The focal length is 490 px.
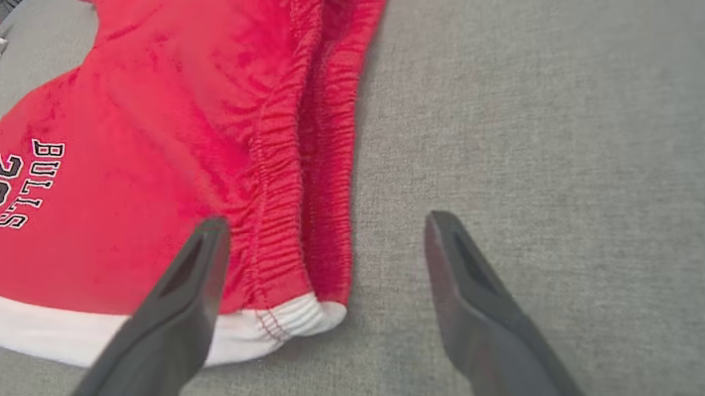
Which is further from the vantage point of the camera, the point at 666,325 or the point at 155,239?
the point at 155,239

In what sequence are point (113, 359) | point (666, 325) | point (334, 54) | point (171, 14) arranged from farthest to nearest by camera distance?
point (171, 14), point (334, 54), point (666, 325), point (113, 359)

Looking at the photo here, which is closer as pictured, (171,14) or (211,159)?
(211,159)

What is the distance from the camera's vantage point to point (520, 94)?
155mm

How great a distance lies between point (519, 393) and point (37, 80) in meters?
0.41

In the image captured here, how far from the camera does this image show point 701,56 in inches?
5.30

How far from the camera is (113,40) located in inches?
11.34

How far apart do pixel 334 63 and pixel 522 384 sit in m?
0.14

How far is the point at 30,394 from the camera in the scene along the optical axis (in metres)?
0.23

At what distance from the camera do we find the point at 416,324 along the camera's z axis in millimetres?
147

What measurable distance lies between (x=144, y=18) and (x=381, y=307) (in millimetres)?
228

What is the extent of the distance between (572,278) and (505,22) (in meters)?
0.09

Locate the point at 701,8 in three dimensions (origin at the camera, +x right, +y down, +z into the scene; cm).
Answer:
(9.9, -5.4, 13.9)

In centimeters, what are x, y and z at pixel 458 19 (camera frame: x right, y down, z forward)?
(3.9, -6.6, 17.7)

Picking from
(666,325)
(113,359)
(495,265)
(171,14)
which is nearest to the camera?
(113,359)

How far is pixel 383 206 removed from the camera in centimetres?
16.4

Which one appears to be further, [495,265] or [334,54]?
[334,54]

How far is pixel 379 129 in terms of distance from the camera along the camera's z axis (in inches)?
6.91

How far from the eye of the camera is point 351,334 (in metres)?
0.15

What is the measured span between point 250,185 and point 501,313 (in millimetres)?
116

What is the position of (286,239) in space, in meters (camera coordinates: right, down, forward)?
(-0.020, 0.012, 0.148)

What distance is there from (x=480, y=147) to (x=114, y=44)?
24.0 cm

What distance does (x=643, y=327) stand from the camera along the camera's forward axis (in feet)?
0.40
